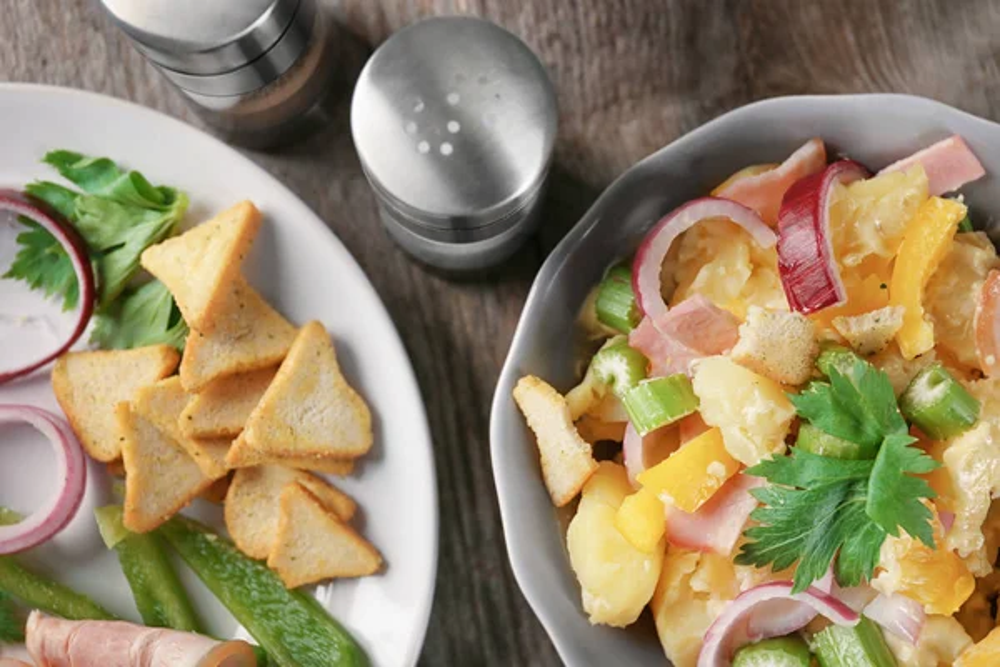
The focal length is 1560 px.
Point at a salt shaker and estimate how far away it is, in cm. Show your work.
Position in the image: (455, 140)
Opposite edges: (445, 17), (469, 267)
Apparent span = √((469 - 445)² + (267 - 17)²) = 251 px
Actual span ≈ 5.5 cm
Depth = focal length × actual span / apparent span = 1560 × 5.5 / 251 = 34.2 cm
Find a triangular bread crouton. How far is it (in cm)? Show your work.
Position in the image: (307, 409)
Opposite edges: (244, 466), (337, 364)
Apparent span = √((337 - 244)² + (466 - 364)²) = 138 px
Actual span ≈ 3.2 cm
Depth = focal length × actual span / apparent span = 1560 × 3.2 / 138 = 36.2 cm
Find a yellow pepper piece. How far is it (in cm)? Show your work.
Position in the image: (920, 269)
Opposite edges: (904, 357), (937, 197)
Apparent span = √((937 - 904)² + (357 - 197)²) = 163 px
Actual span ≈ 3.3 cm
Depth = focal length × actual span / apparent span = 1560 × 3.3 / 163 = 31.6 cm
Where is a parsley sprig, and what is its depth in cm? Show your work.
Position in the image: (842, 487)
Opposite edges: (794, 589), (890, 384)
Apparent span = √((890 - 794)² + (589 - 384)²) = 226 px
Actual span ≈ 4.5 cm
Depth = focal length × actual span / apparent span = 1560 × 4.5 / 226 = 31.1 cm
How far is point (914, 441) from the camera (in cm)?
30.8
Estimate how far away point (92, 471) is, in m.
0.377
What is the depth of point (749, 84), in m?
0.382
